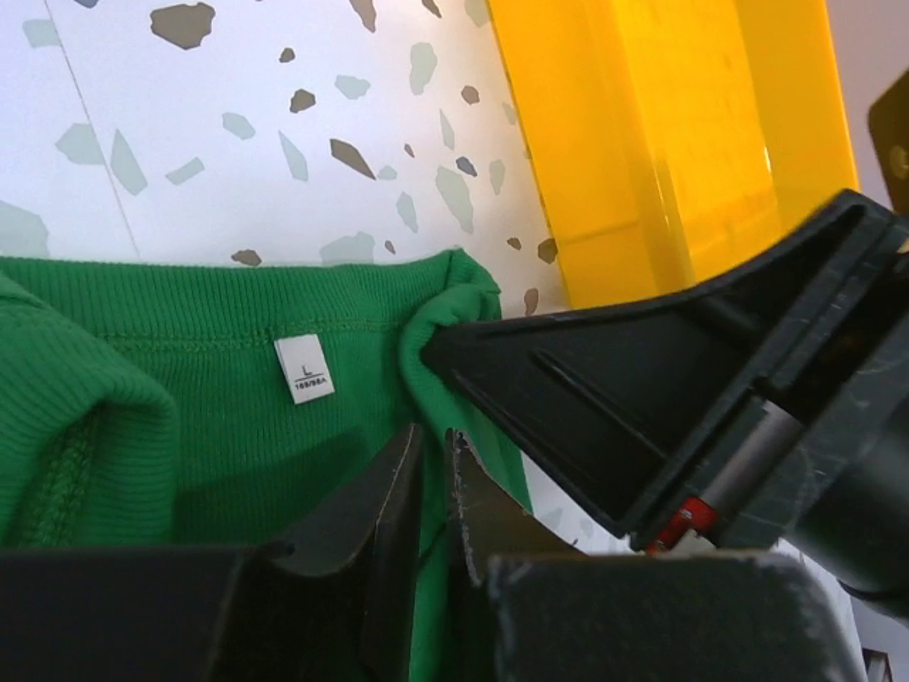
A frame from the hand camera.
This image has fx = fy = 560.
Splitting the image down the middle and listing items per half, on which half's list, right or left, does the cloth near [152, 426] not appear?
Right
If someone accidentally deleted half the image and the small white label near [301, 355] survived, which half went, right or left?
Right
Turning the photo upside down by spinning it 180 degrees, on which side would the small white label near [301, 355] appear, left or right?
Right
